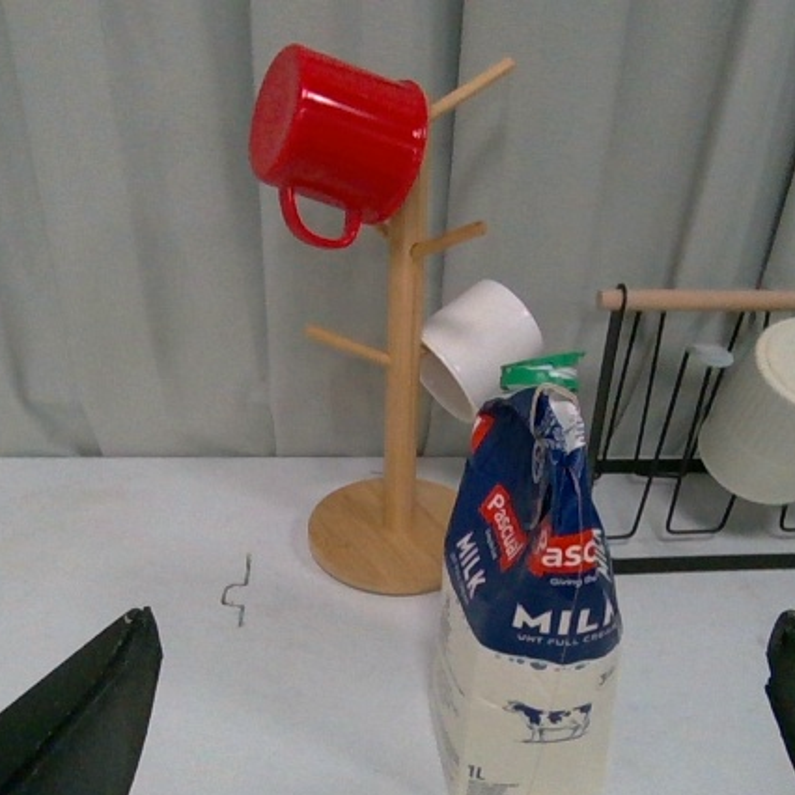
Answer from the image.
Which direction and how far sideways to align the fingertips with the cup @ column 338, row 131? [cm]
Roughly 2.9 cm to the left for the cup @ column 338, row 131.
The cup @ column 338, row 131 is how far from the camera? [cm]
The camera is 35.2 cm from the cup @ column 338, row 131.
